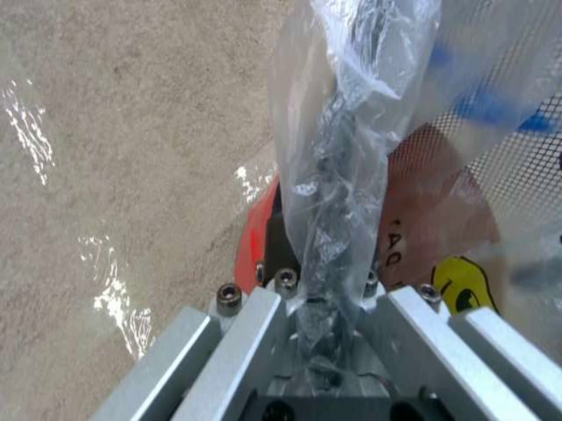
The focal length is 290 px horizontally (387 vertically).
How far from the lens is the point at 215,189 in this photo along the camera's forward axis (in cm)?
42.5

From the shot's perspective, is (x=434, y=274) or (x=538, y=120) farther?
(x=434, y=274)

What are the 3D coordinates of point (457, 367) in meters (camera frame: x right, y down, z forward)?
(0.040, 0.027, 0.065)

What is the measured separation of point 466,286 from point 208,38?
44.2 cm

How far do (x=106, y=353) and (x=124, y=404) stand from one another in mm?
364

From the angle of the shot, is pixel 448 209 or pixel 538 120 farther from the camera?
pixel 448 209

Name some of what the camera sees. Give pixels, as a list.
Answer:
- clear plastic liner (340, 175)

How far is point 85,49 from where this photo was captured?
419mm

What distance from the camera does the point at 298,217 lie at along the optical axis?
97 millimetres

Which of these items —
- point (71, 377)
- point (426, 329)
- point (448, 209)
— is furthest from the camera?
point (71, 377)

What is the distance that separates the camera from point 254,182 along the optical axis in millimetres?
440

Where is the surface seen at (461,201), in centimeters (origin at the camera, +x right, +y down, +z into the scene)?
(13.0, -0.5, 20.5)

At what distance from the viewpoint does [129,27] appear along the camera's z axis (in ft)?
1.44

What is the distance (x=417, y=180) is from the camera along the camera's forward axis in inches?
8.22

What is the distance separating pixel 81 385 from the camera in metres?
0.35

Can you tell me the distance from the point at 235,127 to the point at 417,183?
0.30 meters

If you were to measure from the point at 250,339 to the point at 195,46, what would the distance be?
1.515 ft

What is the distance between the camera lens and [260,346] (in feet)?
0.25
